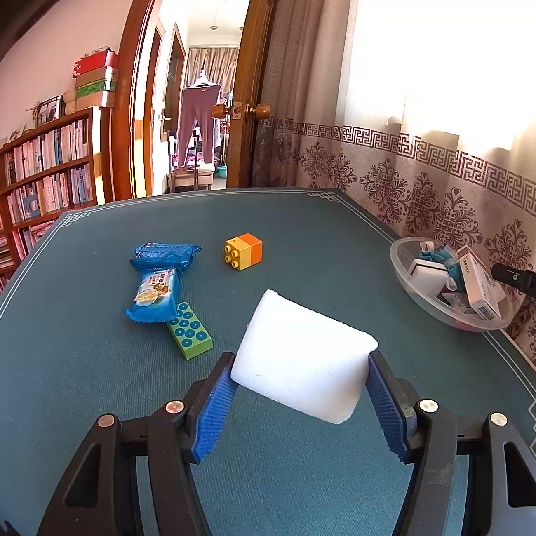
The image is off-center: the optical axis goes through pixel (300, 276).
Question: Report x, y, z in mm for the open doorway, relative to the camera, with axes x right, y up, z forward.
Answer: (-1072, 1698, 2050)

